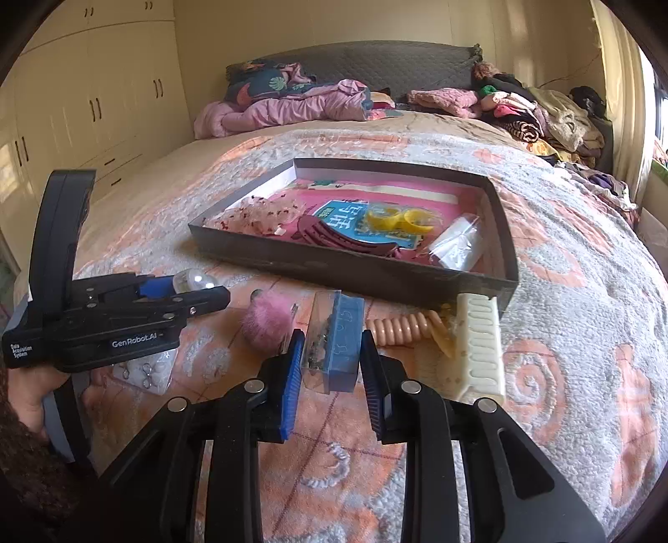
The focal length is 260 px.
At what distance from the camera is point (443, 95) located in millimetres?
1173

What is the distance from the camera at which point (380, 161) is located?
0.34 meters

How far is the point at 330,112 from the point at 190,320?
4.110ft

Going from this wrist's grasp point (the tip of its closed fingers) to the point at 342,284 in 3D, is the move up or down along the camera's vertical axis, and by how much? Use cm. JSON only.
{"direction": "up", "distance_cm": 2.9}

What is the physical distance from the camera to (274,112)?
3.837ft

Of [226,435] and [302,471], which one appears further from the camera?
[302,471]

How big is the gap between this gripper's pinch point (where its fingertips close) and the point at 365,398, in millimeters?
39

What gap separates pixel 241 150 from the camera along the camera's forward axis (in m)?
0.68

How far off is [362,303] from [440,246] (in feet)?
0.37

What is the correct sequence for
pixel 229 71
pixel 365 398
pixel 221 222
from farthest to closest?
pixel 229 71 > pixel 221 222 > pixel 365 398

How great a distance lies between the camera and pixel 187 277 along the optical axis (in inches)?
6.76

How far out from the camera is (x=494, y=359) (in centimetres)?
10.7

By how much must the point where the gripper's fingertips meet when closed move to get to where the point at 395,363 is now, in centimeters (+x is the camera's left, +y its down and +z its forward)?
(-2.2, -0.4, -4.1)

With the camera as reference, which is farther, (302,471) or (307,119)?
(307,119)

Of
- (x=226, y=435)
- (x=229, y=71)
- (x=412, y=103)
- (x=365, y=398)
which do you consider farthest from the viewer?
(x=229, y=71)

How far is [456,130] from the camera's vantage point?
0.79m

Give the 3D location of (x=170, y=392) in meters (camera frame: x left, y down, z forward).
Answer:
(0.112, 0.083, 0.139)

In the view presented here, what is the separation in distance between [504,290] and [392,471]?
0.12 m

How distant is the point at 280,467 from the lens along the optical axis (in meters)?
0.10

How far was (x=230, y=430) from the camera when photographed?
54 mm

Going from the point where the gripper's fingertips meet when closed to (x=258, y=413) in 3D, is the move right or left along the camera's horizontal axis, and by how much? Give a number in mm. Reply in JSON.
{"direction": "left", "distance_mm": 23}

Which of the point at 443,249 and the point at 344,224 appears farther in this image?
the point at 344,224

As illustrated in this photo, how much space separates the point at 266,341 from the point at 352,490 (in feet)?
0.32

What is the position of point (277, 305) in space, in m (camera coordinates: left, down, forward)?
(0.032, 0.018, 0.149)

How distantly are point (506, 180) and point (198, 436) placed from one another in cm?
53.0

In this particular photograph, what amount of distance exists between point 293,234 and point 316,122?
1121 millimetres

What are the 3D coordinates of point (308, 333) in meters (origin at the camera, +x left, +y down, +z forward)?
(0.010, 0.026, 0.111)
